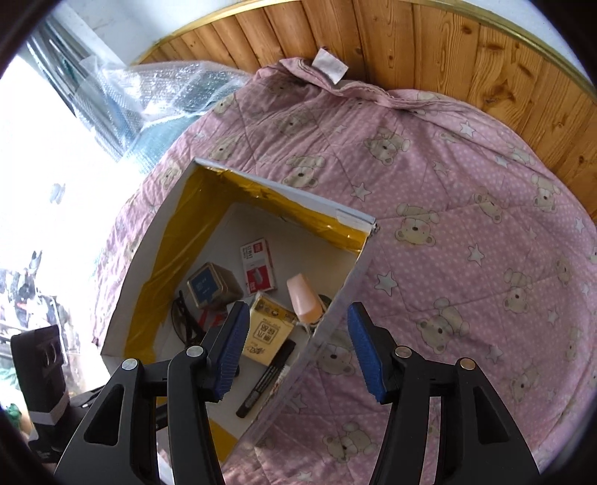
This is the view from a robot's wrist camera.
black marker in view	Yes.
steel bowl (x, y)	No steel bowl visible.
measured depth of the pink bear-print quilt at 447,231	24.8 cm.
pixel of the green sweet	No green sweet visible.
